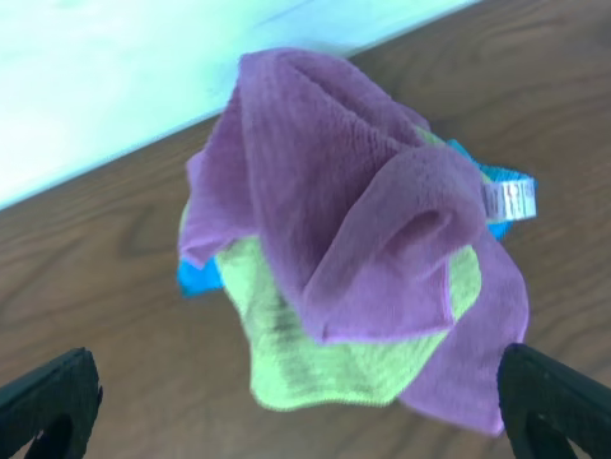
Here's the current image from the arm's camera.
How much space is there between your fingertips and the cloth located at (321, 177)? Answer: Something like 16.6cm.
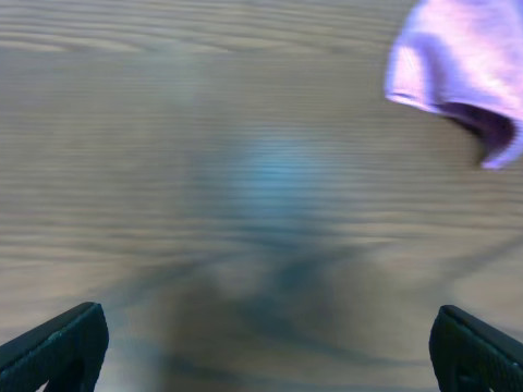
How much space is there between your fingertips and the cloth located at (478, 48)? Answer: Something like 31.5cm.
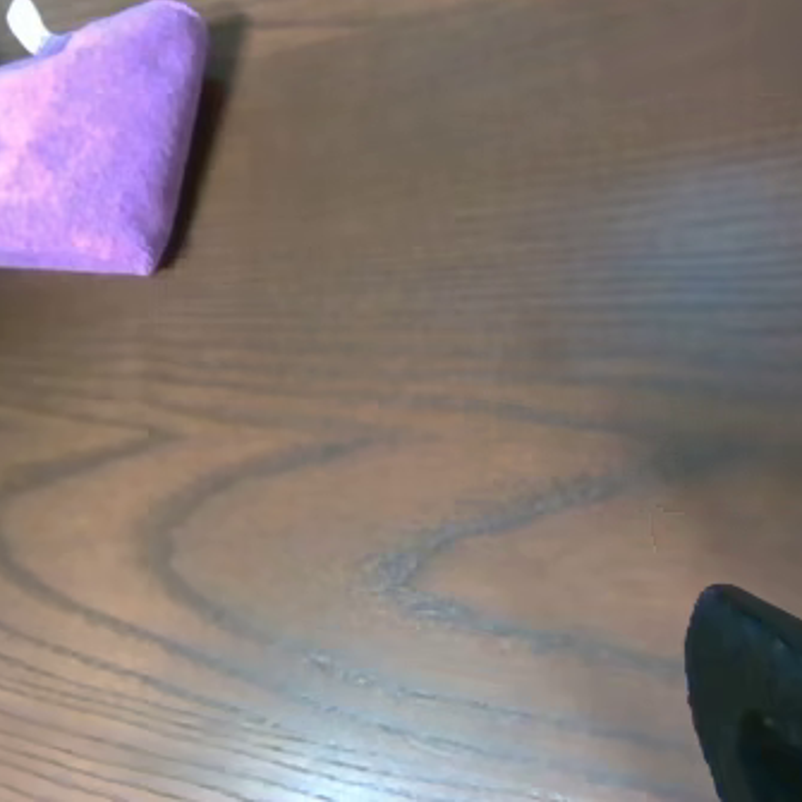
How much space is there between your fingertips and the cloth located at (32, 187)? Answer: Something like 28.5cm.
